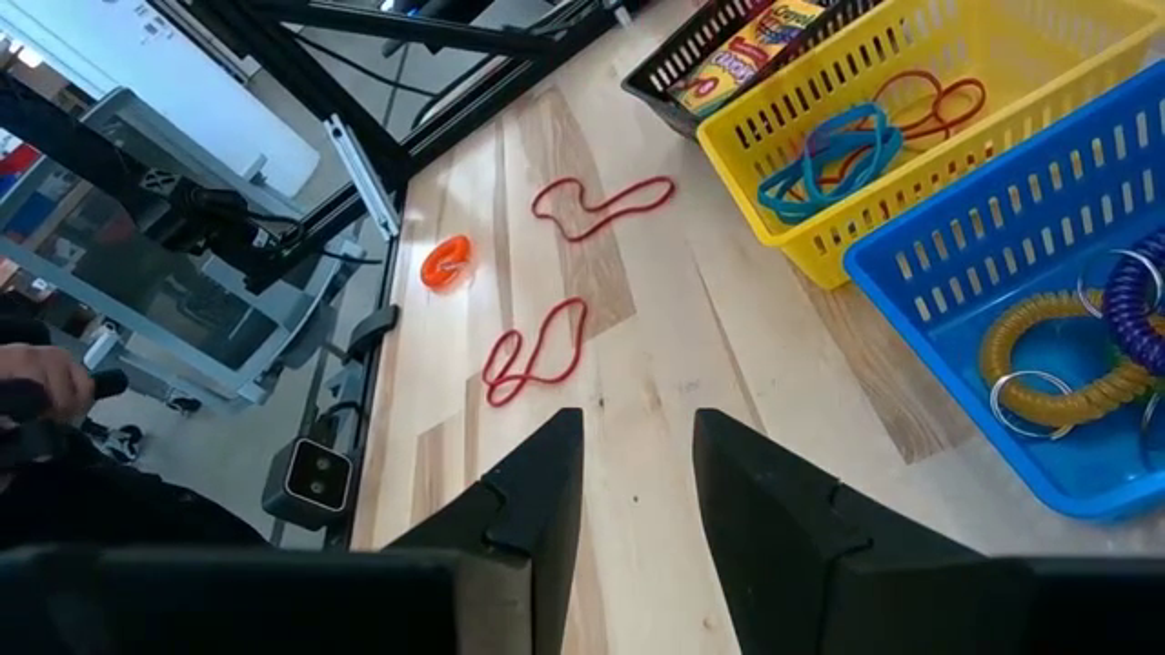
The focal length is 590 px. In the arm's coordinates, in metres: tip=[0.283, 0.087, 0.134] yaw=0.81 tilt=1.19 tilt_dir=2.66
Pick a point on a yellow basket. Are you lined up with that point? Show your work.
Yellow basket: pixel (1049, 51)
Where the gripper would land if it went straight down: (864, 632)
Offset right in the image ≈ 0.151 m
Offset up in the image ≈ 0.203 m
Image right, in the arm's axes = (cos(yaw), sin(yaw)) = (cos(0.81), sin(0.81)) = (0.689, 0.724)
Image up, in the arm's axes = (-sin(yaw), cos(yaw)) = (-0.724, 0.689)
Move = offset right · image right + offset up · image up = 0.151 · (0.689, 0.724) + 0.203 · (-0.724, 0.689) = (-0.043, 0.249) m
New position = tip + move = (0.283, 0.087) + (-0.043, 0.249) = (0.240, 0.336) m
Distance to move = √((-0.043)² + 0.249²) = 0.253 m
Lined up (within 0.02 m)? 0.253 ≥ 0.02, so no
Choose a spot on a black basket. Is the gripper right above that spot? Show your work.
Black basket: pixel (641, 82)
Where the gripper would land if it went straight down: (864, 632)
Offset right in the image ≈ -0.029 m
Offset up in the image ≈ 0.347 m
Image right, in the arm's axes = (cos(yaw), sin(yaw)) = (cos(0.81), sin(0.81)) = (0.689, 0.724)
Image up, in the arm's axes = (-sin(yaw), cos(yaw)) = (-0.724, 0.689)
Move = offset right · image right + offset up · image up = -0.029 · (0.689, 0.724) + 0.347 · (-0.724, 0.689) = (-0.271, 0.218) m
New position = tip + move = (0.283, 0.087) + (-0.271, 0.218) = (0.012, 0.305) m
Distance to move = √((-0.271)² + 0.218²) = 0.348 m
Lined up (within 0.02 m)? 0.348 ≥ 0.02, so no
